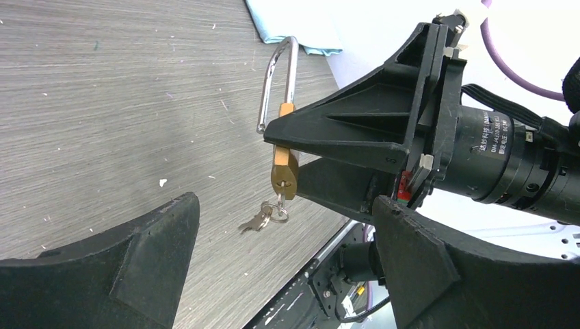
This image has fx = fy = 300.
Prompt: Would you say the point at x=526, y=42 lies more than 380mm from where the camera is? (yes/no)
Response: Yes

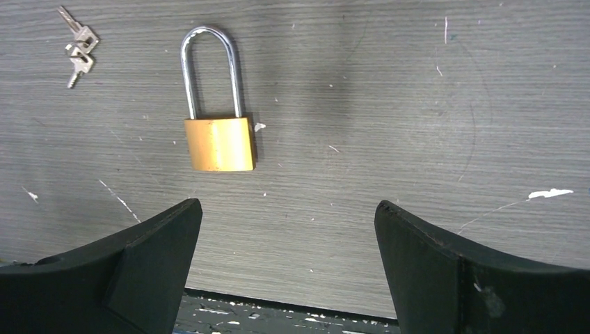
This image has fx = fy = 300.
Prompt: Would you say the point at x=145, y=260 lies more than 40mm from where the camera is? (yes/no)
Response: Yes

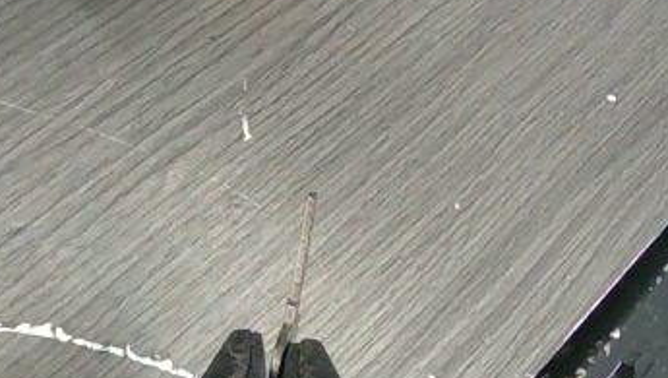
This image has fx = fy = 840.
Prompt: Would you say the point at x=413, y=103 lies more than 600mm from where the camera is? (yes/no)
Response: No

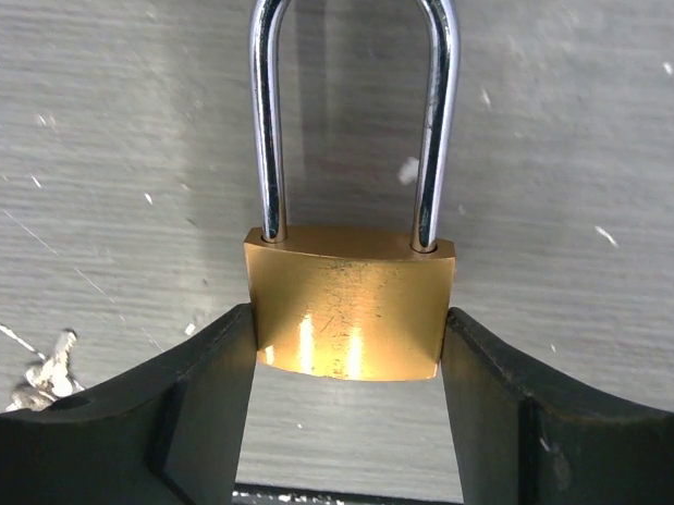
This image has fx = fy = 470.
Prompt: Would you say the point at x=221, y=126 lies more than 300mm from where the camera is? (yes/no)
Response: No

